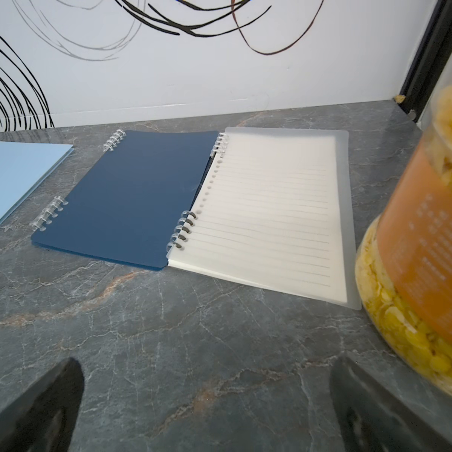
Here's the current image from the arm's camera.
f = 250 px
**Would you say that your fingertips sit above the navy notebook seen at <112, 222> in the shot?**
no

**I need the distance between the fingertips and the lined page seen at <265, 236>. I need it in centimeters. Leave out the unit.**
15.0

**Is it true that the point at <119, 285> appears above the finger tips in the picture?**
yes

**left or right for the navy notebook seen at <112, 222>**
left

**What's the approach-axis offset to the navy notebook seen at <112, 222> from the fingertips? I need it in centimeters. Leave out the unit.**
17.6

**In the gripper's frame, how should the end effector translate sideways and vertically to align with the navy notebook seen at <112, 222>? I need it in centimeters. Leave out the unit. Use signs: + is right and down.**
-10.1, 2.8

